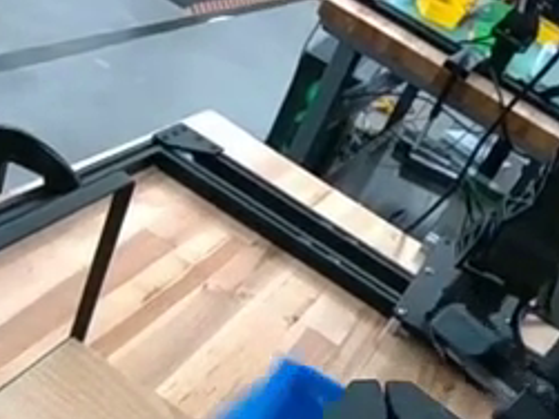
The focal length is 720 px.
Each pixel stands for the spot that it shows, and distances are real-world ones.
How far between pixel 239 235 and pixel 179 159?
0.361ft

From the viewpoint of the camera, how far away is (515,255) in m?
0.66

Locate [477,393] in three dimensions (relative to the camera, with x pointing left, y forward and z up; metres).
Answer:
(-0.192, 0.675, -0.178)

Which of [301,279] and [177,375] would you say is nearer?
[177,375]

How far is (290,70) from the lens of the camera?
3543 mm

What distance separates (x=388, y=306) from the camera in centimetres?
72.3

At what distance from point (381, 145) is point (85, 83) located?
43.23 inches

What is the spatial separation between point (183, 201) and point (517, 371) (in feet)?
1.23

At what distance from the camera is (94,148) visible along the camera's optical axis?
2.39m

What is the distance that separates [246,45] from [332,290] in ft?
9.76

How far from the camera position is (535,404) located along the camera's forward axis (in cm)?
35.0

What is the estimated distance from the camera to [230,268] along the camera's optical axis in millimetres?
691

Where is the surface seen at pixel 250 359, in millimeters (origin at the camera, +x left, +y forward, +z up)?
(24, 599, -126)

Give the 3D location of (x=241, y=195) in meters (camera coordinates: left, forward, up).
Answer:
(0.039, 0.783, 0.014)

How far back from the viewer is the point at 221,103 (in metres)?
3.00

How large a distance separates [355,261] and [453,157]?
6.784 feet

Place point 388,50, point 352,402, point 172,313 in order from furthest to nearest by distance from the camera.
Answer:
1. point 388,50
2. point 172,313
3. point 352,402

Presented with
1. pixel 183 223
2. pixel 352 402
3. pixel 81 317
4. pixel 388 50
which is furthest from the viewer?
pixel 388 50

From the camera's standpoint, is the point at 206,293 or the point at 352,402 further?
the point at 206,293

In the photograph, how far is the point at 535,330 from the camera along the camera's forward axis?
2.459ft

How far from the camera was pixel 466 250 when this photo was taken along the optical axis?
2.253 feet

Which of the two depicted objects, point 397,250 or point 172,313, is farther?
point 397,250

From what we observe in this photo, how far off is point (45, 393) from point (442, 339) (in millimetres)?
385
